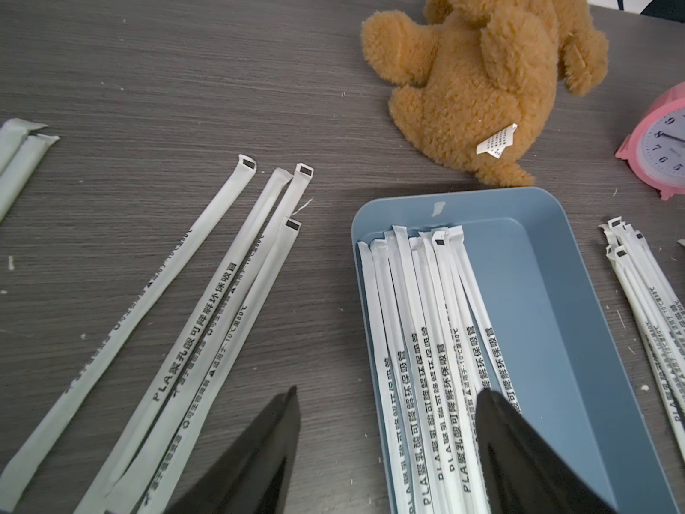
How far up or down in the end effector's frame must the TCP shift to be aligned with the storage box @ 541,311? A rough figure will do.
It's 3 in down in the gripper's frame.
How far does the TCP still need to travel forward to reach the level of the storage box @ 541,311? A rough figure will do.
About 5 in along the axis.
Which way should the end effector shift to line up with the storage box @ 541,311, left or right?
The answer is right.
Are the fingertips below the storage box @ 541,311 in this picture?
Yes.
